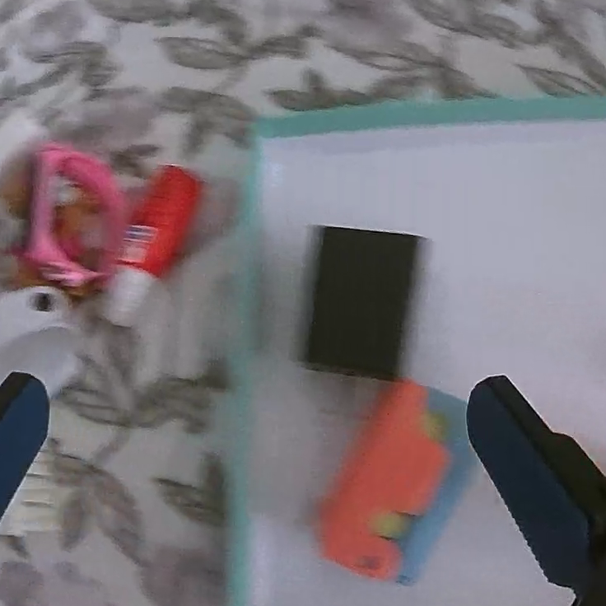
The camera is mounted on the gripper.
Is the width of the black box seen at (365, 300) too great for fingers that open to 7.3 cm? No.
Where the orange-and-blue toy seen at (389, 489) currently is, that's where the black box seen at (365, 300) should go; what's the move in the camera's left/right, up/down and forward/back directions? (Unit: centimetres) Right by 1 cm, down by 6 cm, back by 3 cm.
